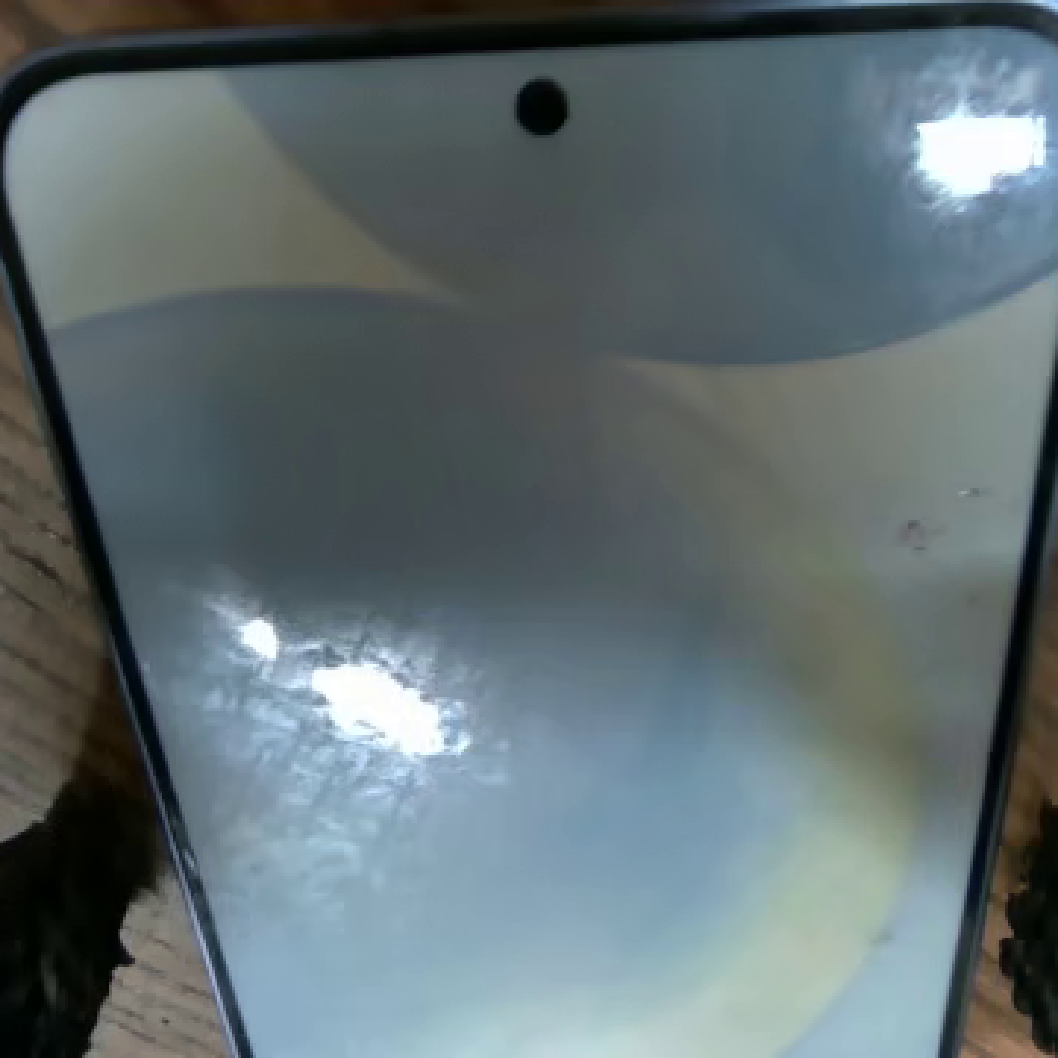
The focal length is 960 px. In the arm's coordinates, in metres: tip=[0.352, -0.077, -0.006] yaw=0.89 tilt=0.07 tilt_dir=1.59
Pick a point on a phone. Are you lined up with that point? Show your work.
Phone: at (556, 324)
Going straight down, the gripper lands at: (571, 868)
Error right in the picture: about -0.002 m
Error up in the picture: about 0.055 m
Picture right, in the arm's axes = (cos(yaw), sin(yaw)) = (cos(0.89), sin(0.89)) = (0.629, 0.777)
Picture up, in the arm's axes = (-sin(yaw), cos(yaw)) = (-0.777, 0.629)
Move = error right * picture right + error up * picture up = -0.002 * (0.629, 0.777) + 0.055 * (-0.777, 0.629) = (-0.044, 0.033) m
Goal = tip + move = (0.352, -0.077) + (-0.044, 0.033) = (0.308, -0.044) m
Distance to move = sqrt((-0.044)^2 + 0.033^2) = 0.055 m
Lined up (within 0.02 m)? 0.055 >= 0.02, so no
